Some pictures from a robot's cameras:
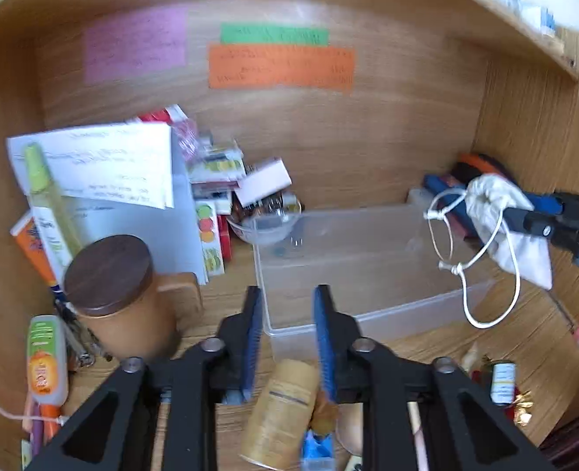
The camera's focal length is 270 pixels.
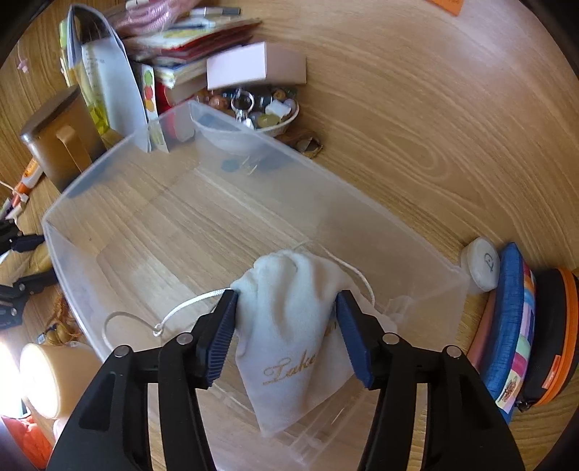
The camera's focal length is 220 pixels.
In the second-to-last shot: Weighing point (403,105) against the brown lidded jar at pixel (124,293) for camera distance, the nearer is the brown lidded jar at pixel (124,293).
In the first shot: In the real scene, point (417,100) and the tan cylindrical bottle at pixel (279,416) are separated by four hundred ninety-one millimetres, point to point.
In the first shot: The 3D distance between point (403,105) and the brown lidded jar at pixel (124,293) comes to four hundred sixty-four millimetres.
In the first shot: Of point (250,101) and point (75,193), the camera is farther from point (250,101).
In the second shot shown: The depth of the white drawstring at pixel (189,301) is one hundred fifty-four millimetres.
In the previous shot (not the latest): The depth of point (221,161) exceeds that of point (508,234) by one hundred fifty millimetres.
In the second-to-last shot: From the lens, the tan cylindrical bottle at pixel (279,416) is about one hundred ninety-four millimetres away.
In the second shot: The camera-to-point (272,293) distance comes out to one hundred nine millimetres.
